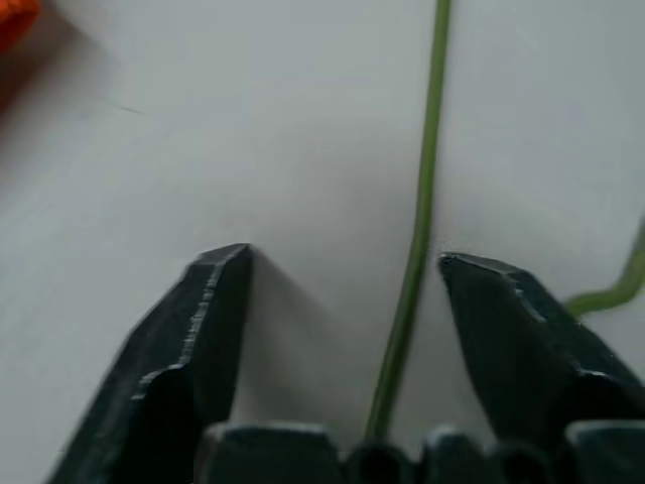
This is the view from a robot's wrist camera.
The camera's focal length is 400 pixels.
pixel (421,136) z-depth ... 11.6 centimeters
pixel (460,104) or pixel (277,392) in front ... pixel (277,392)
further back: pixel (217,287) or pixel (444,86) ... pixel (444,86)
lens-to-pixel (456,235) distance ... 10.5 centimeters
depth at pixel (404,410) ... 9.1 centimeters
